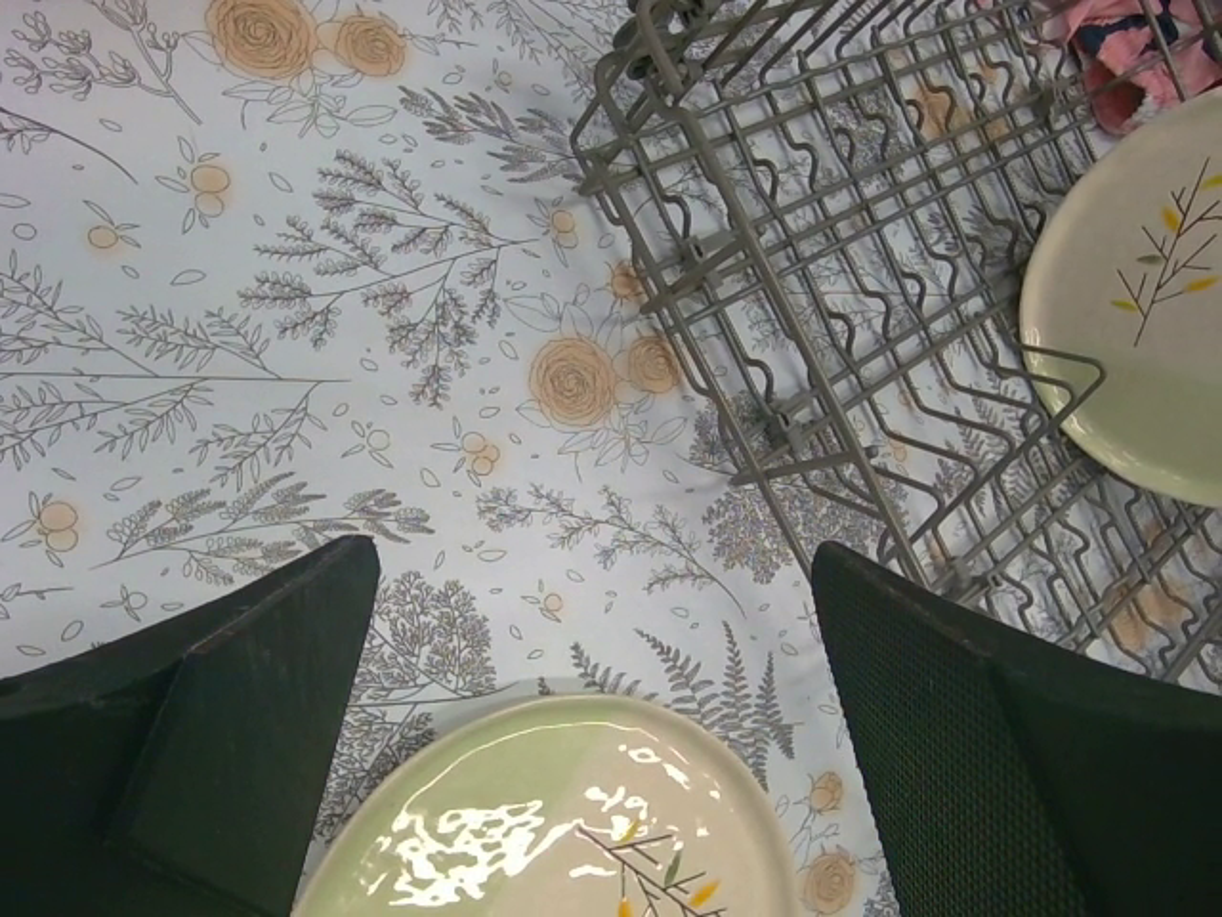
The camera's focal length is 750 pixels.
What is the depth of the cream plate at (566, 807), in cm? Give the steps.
Actual size ~ 16.6 cm
Opposite edges: (363, 807), (770, 807)
Size in the image = 770 - 363 = 407 px
Distance from the camera = focal length * actual size / size in the image = 750 * 16.6 / 407 = 30.6 cm
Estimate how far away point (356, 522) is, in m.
0.28
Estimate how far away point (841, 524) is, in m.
0.37
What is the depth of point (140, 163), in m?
0.27
